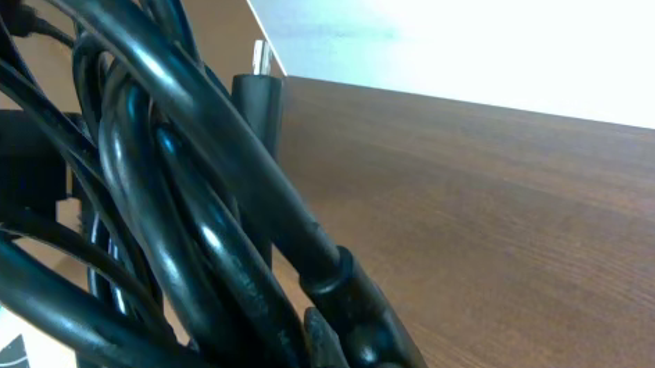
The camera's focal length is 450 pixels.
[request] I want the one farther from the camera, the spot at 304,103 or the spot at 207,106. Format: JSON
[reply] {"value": "spot at 304,103"}
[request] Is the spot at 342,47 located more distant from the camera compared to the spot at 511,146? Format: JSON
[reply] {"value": true}
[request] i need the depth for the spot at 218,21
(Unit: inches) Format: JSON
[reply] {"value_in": 39.4}
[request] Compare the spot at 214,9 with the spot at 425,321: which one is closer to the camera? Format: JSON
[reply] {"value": "spot at 425,321"}
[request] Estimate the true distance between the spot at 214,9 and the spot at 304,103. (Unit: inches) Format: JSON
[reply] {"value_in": 11.7}
